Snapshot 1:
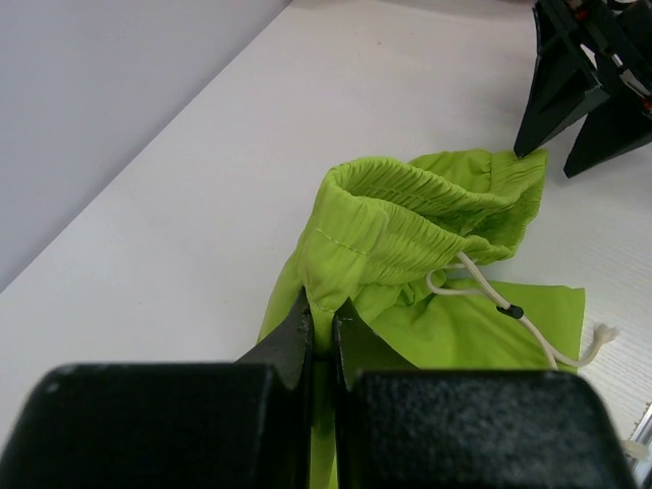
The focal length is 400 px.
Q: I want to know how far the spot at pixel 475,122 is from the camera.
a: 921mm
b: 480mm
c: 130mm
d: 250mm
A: b
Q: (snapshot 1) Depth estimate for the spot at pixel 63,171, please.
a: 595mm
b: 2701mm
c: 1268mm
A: a
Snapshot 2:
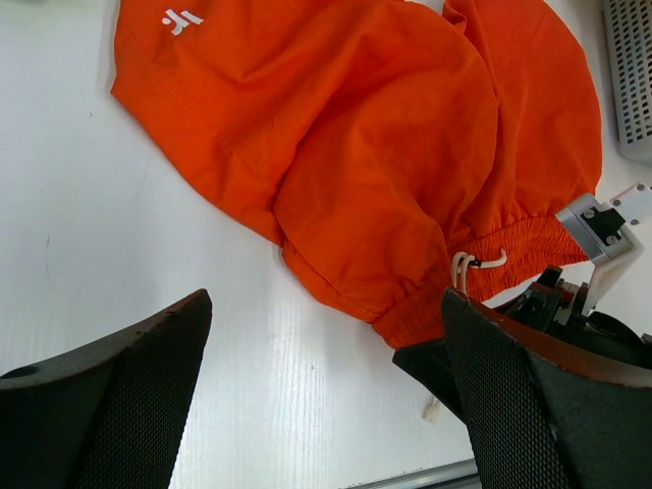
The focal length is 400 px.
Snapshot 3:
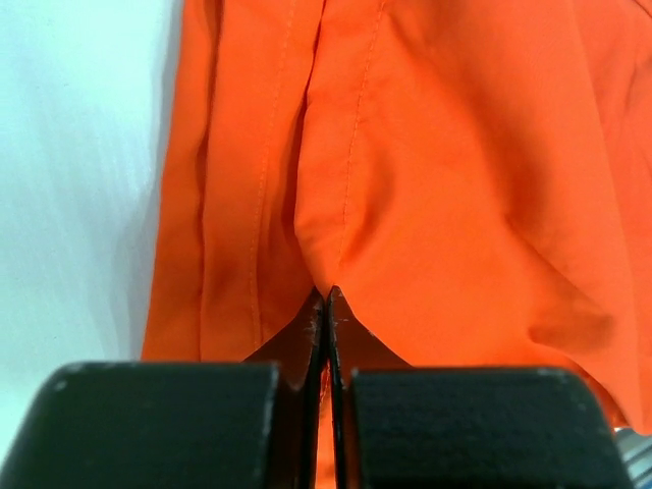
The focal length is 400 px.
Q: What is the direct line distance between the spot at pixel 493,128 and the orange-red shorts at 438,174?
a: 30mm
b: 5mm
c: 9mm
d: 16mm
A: a
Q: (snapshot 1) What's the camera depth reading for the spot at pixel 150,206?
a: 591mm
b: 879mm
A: a
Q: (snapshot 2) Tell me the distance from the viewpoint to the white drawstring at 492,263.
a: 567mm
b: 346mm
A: b
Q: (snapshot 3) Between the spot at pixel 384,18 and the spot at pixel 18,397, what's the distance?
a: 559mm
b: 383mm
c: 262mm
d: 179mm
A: d
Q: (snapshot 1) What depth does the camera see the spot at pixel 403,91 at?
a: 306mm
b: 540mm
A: b
